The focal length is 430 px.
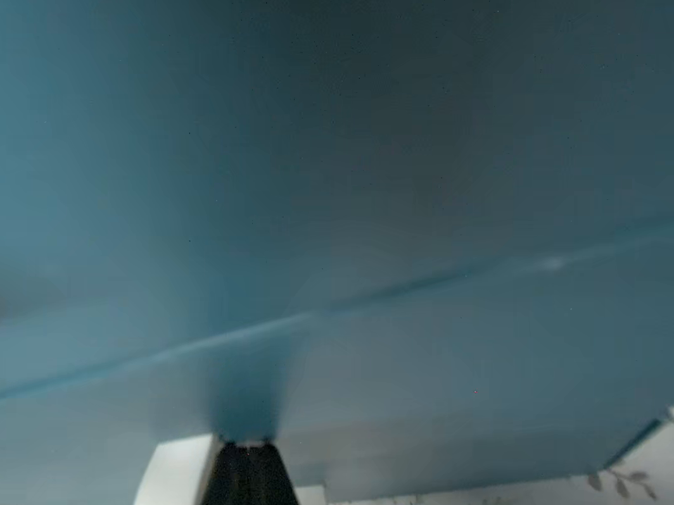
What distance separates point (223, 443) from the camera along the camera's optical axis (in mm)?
96

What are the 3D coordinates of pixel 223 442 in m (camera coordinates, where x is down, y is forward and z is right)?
(0.041, 0.097, -0.027)

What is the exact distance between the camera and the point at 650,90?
0.144 ft

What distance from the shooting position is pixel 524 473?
0.160m

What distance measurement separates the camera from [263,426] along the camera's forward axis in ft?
0.313

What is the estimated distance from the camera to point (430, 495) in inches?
7.00

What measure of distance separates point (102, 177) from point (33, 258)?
13mm

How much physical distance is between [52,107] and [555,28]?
1.66 inches

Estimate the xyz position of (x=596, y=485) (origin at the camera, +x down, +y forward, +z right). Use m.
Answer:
(0.073, 0.170, 0.085)

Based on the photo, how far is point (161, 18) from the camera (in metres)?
0.030

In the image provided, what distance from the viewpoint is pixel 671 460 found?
0.557 ft

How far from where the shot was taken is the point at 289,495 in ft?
0.263

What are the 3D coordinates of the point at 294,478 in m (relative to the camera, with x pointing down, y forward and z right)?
(0.066, 0.137, -0.015)

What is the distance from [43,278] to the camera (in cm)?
4.3

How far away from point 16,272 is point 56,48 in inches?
0.97
